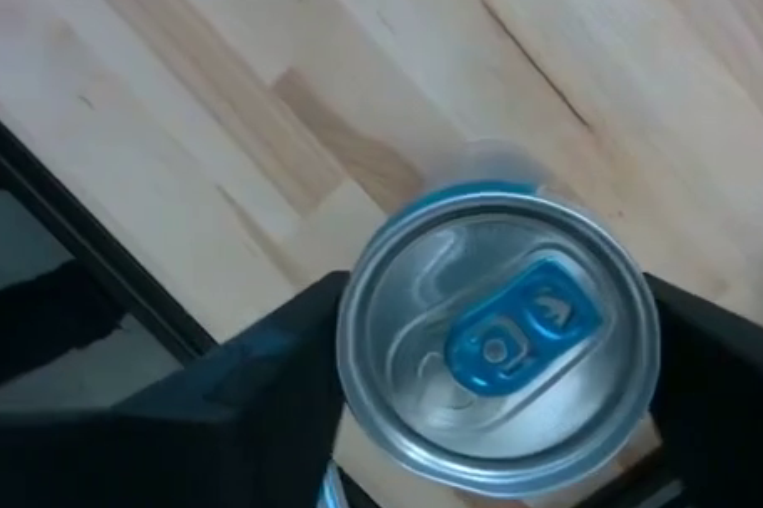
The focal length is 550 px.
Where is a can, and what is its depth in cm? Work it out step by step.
Pixel: (499, 314)
Endpoints: (382, 228), (611, 457)
Apparent size = sqrt((611 - 382)**2 + (457 - 228)**2) = 324 px
Physical size ~ 5.1 cm
Depth = focal length * physical size / apparent size = 550 * 5.1 / 324 = 8.7 cm
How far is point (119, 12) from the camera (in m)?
0.219
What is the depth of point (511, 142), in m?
0.215
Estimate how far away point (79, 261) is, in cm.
24.0
